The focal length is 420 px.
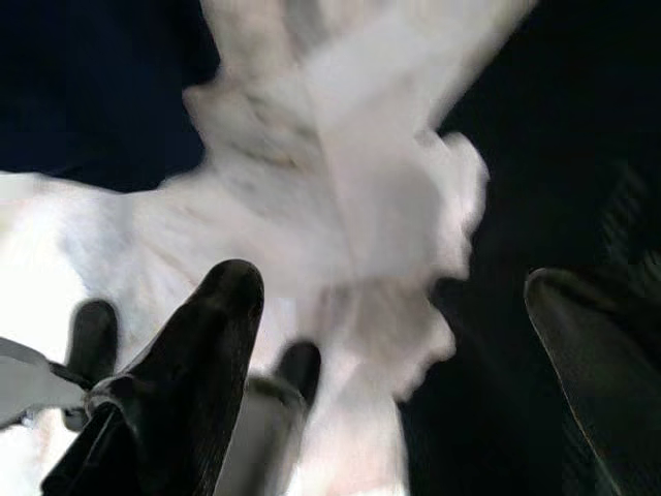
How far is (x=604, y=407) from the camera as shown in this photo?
2.98 inches

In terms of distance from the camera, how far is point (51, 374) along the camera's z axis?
0.510m

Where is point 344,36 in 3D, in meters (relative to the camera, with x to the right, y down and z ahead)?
(0.023, -0.325, 0.656)

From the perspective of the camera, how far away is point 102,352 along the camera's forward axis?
2.064 feet

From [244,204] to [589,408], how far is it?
60.4 cm

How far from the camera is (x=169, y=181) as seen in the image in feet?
2.120

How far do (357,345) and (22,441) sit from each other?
0.544m

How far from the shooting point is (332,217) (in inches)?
25.22

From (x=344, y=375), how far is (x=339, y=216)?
24.1cm

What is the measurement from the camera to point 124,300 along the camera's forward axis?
65.0 centimetres

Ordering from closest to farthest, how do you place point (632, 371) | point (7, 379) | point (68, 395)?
point (632, 371)
point (7, 379)
point (68, 395)

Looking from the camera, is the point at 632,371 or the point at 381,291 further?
the point at 381,291

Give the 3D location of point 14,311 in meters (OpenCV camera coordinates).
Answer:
(-0.502, 0.110, 0.660)

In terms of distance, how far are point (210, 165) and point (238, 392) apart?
615mm

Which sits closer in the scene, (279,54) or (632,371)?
(632,371)

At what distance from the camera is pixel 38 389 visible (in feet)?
1.598

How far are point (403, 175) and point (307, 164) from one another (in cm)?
14.9

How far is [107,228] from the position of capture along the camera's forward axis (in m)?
0.656

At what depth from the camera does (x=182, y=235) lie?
65.0cm

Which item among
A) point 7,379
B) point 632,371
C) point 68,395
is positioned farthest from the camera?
point 68,395

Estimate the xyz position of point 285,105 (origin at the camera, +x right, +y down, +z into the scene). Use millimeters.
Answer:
(-70, -215, 654)

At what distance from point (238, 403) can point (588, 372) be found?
6.9 centimetres

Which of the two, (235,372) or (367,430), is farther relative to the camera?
(367,430)
